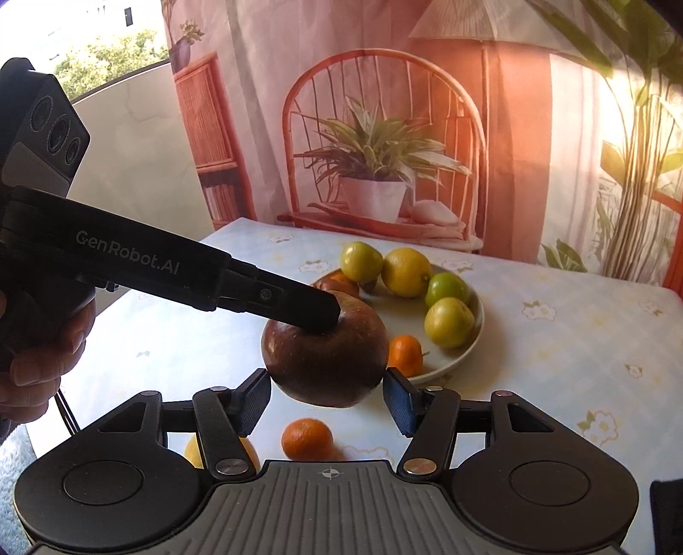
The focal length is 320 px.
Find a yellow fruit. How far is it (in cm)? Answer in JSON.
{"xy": [361, 261], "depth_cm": 33.3}
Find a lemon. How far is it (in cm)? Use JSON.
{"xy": [406, 270], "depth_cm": 33.0}
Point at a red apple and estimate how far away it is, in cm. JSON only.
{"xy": [335, 369], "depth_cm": 12.2}
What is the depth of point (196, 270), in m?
0.088
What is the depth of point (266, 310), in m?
0.121
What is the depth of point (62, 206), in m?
0.064
